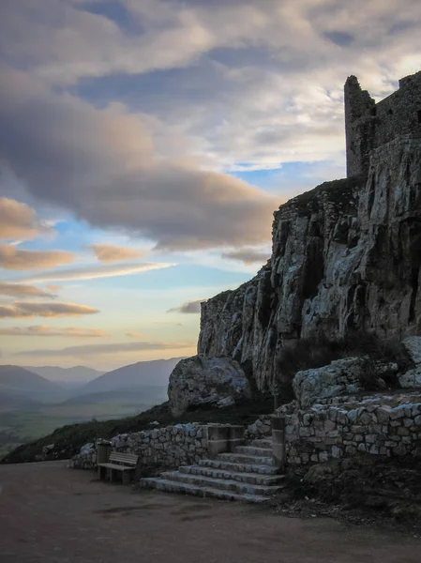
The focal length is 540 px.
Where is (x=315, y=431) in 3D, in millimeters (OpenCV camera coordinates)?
(2218, 3158, 11477)

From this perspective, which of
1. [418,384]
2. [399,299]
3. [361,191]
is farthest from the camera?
[361,191]

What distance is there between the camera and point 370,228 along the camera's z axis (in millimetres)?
24719

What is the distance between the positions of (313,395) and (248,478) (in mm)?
5004

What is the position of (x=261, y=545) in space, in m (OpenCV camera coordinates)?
(0.74, 3.83, 7.89)

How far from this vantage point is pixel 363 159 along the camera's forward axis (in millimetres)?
34469

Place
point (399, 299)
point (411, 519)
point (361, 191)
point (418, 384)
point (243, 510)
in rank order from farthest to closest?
point (361, 191) → point (399, 299) → point (418, 384) → point (243, 510) → point (411, 519)

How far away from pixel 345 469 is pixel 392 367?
22.6 ft

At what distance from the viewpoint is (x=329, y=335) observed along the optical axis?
26.0m

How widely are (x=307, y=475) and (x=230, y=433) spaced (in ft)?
11.9

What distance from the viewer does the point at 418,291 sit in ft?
71.5

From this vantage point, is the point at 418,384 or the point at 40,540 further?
the point at 418,384

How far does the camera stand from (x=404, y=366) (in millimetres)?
16547

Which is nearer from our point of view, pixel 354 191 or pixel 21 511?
pixel 21 511

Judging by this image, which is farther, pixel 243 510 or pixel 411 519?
pixel 243 510

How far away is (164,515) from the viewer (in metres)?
10.3

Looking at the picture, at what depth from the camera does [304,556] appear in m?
7.28

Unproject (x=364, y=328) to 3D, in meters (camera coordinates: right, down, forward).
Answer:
(6.63, 2.04, 23.42)

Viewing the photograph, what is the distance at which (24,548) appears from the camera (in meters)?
8.11

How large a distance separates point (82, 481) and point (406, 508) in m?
9.63

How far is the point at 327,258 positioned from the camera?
29172 mm

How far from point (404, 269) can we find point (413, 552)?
16945mm

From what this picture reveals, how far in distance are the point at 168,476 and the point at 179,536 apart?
526 centimetres
